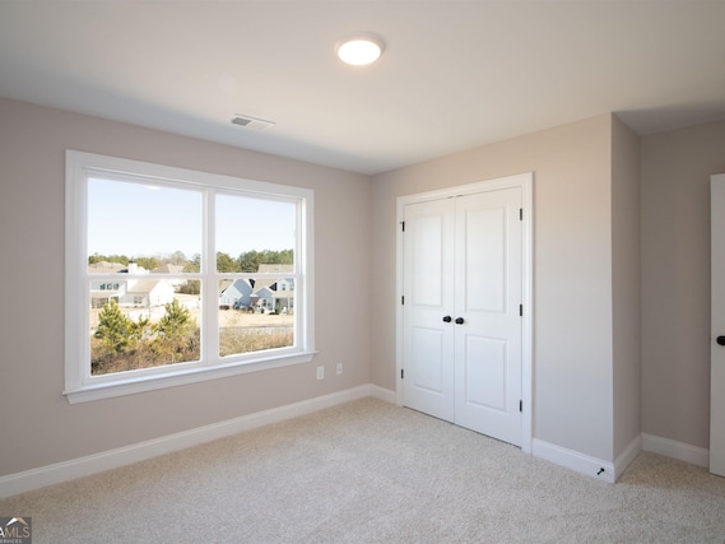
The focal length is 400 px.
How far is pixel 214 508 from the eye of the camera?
94.3 inches

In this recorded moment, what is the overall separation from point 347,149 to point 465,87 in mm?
1438

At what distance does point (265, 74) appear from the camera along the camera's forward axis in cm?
224

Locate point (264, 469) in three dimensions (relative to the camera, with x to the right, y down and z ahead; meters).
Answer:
(-0.71, 1.42, 2.87)

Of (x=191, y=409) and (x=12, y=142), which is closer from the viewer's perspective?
(x=12, y=142)

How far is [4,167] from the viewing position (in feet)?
8.18

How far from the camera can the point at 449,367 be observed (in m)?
3.80

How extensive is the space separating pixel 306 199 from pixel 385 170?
95 centimetres

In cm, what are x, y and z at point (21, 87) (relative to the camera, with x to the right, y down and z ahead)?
(-204, -110, 235)

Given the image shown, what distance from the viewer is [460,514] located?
2.36 m

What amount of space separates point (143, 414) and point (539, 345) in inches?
122

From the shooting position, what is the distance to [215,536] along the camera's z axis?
2145 mm

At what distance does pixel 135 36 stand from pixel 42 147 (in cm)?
134

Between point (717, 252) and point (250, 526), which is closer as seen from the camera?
point (250, 526)

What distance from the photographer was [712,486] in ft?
8.73

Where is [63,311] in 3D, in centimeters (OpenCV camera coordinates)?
(-204, 27, 270)

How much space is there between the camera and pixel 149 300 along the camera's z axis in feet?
10.5

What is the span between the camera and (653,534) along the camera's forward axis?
2180mm

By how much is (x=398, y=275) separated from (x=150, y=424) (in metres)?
2.61

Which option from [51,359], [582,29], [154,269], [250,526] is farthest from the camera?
[154,269]

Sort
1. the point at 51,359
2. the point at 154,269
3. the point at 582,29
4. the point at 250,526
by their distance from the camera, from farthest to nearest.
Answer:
the point at 154,269 → the point at 51,359 → the point at 250,526 → the point at 582,29

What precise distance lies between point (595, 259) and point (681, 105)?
1.11 metres

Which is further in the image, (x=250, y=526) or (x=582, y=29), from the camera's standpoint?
(x=250, y=526)
